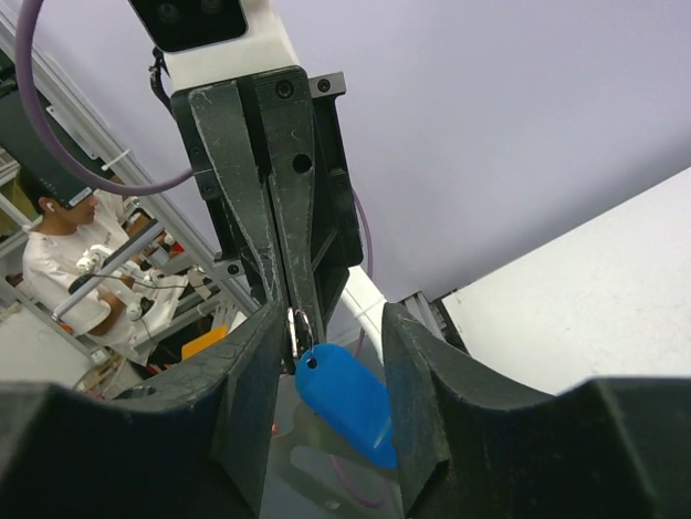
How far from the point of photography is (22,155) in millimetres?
732

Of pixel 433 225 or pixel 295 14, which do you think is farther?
pixel 433 225

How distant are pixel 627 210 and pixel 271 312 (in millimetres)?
839

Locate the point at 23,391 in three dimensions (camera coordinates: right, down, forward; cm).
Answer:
(-2.4, 1.0, 3.2)

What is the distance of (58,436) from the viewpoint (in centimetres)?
3.4

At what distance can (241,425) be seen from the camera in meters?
0.081

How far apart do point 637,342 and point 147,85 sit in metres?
0.784

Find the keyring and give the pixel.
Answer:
(300,327)

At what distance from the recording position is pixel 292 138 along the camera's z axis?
0.179m

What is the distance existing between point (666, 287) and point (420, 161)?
41.4cm

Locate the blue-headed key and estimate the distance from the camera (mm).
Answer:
[345,404], 135 mm

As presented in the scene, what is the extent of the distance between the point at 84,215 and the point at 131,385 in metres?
1.447

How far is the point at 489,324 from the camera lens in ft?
2.451

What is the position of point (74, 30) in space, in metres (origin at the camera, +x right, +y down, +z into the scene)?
(-0.376, -0.318, 0.592)

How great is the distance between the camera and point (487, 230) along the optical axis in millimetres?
845

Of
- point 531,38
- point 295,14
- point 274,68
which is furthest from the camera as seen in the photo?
point 531,38

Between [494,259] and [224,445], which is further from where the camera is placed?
[494,259]

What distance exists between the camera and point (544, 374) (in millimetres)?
624

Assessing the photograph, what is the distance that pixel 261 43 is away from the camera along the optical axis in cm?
19.5
